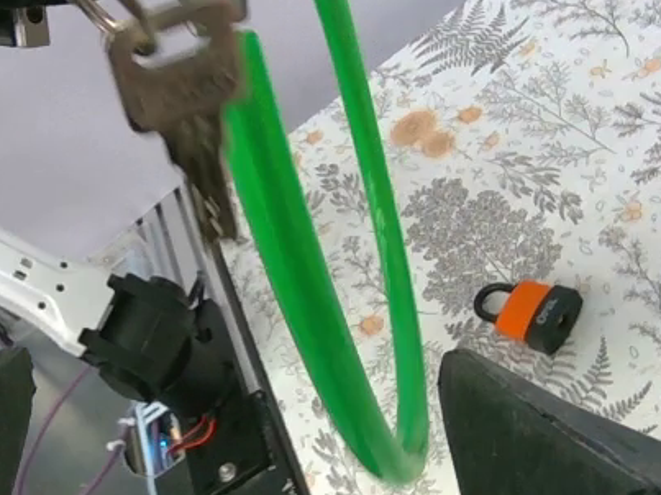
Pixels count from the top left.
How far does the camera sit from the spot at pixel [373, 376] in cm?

The spot at pixel [373, 376] sits about 55.5 cm away.

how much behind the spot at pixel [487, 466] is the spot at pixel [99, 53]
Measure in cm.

Depth difference is 59.4 cm.

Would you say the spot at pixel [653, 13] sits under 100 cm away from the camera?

Yep

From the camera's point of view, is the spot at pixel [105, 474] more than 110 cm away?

Nope

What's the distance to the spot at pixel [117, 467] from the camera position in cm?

Depth: 62.8 cm.

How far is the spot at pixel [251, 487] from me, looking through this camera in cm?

I'd say 54.6 cm.

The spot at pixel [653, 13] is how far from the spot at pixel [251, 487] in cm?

Close to 50.7 cm.

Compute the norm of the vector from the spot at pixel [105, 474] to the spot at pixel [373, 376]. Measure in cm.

Just about 27.4 cm.

